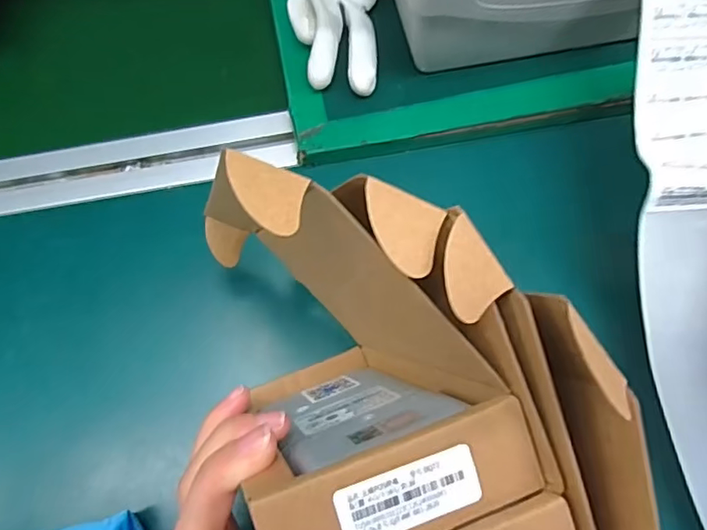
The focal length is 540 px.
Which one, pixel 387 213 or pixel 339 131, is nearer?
pixel 387 213

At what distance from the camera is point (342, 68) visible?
13.05 inches

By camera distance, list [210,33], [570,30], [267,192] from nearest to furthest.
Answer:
[267,192], [570,30], [210,33]

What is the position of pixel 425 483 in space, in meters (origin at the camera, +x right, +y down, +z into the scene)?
(0.017, 0.058, 0.153)

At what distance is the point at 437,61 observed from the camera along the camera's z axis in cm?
32.8

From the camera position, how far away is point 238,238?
0.880 feet

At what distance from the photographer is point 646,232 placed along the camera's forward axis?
10.54 inches

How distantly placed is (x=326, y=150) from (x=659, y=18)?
0.165m

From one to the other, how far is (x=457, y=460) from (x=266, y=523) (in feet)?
0.176

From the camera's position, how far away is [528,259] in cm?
32.7

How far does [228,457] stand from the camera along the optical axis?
0.161m

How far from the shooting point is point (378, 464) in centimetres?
14.9

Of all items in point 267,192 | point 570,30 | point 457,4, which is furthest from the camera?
point 570,30

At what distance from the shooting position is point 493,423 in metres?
0.160

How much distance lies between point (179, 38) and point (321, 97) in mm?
373

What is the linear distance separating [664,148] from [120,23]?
530mm

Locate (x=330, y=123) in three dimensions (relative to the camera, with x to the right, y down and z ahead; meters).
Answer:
(-0.016, -0.085, 0.325)

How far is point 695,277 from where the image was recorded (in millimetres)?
277

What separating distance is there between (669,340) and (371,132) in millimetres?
180

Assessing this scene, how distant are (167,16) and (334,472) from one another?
60.6cm

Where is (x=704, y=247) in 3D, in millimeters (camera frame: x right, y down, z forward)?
(150, -9, 272)

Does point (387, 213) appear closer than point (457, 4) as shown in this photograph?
Yes

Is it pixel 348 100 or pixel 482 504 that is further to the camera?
pixel 348 100
